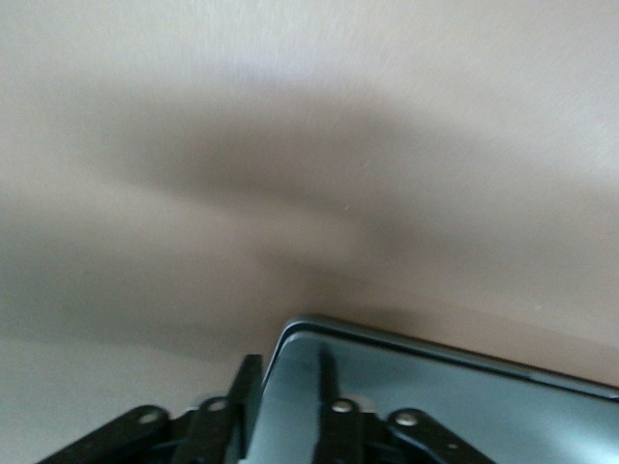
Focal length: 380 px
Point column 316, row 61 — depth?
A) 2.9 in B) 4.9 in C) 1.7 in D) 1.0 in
B)
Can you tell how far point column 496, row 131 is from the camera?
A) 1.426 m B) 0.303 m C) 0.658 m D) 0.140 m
D)
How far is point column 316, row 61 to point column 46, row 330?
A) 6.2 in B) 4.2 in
A)
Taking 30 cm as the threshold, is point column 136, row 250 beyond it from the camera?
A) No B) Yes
A)
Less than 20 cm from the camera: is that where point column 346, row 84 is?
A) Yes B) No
A)
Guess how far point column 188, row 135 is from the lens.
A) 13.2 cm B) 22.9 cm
A)
